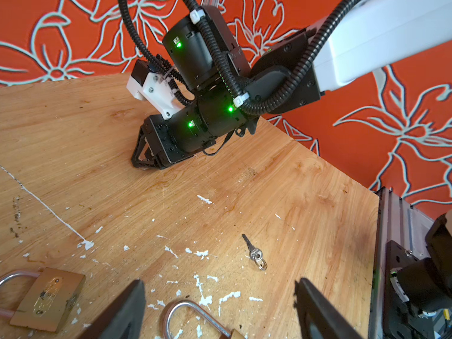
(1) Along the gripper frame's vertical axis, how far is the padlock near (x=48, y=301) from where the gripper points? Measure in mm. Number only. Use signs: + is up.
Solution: -101
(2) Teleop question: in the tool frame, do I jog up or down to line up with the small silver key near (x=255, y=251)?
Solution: down
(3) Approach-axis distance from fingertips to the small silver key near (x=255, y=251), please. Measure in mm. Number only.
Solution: 166
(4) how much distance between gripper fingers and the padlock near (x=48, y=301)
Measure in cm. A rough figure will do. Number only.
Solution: 20
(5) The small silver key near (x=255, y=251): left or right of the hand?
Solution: right
